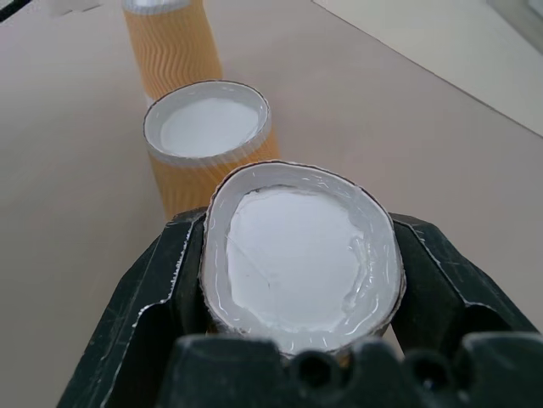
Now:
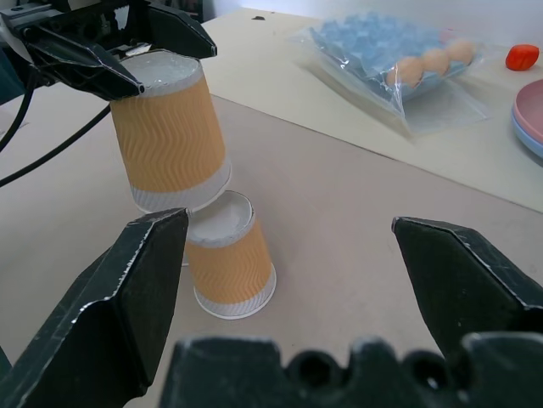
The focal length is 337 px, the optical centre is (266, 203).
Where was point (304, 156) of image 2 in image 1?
[453, 145]
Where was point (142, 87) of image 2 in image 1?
moved
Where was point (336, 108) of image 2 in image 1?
[528, 75]
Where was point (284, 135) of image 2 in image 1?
[426, 100]
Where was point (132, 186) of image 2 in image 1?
moved
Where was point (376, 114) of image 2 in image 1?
out of view
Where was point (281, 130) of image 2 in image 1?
[423, 91]
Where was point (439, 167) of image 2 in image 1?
out of view
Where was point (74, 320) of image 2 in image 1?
on the gripper
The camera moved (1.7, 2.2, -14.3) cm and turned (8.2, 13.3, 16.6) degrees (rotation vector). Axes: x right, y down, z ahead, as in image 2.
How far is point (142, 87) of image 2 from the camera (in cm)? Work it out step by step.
Same point in image 1: it moved, so can't triangulate
Depth ~ 15.6 cm
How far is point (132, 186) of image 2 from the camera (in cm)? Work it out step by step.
Same point in image 1: it moved, so can't triangulate
Depth ~ 21.0 cm
